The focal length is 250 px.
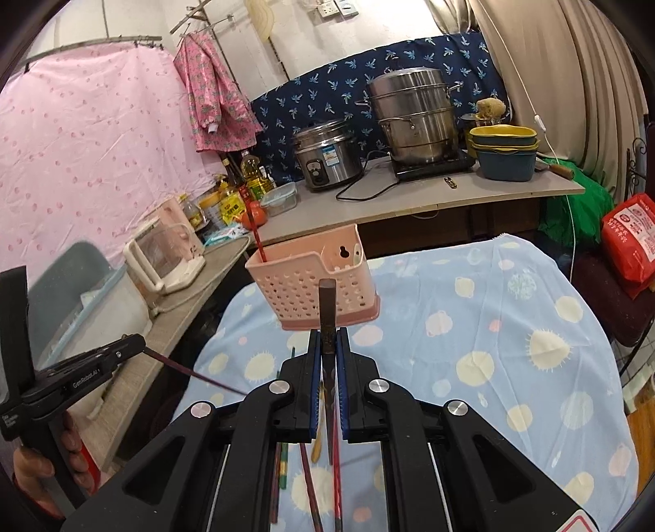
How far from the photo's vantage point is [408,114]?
0.628 metres

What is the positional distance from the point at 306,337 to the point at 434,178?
2.125 ft

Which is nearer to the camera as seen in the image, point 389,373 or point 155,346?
point 389,373

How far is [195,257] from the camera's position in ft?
2.636

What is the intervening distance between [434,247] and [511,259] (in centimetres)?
45.2

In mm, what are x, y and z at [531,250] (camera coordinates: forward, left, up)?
(355, -370, 46)

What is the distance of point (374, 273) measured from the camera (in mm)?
502

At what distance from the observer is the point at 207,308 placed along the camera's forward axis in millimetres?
757

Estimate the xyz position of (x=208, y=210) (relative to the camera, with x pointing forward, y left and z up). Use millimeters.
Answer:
(960, 508, 273)

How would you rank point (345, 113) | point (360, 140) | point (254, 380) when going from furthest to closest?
point (360, 140) → point (345, 113) → point (254, 380)

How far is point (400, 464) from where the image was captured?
44mm

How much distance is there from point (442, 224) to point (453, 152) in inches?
10.28

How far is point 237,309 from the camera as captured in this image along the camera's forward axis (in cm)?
56.5

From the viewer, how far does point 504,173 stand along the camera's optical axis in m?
0.555

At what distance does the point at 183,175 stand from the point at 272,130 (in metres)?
0.493

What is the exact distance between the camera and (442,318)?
1.146ft

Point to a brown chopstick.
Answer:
(327, 302)

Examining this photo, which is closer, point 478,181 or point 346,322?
point 346,322
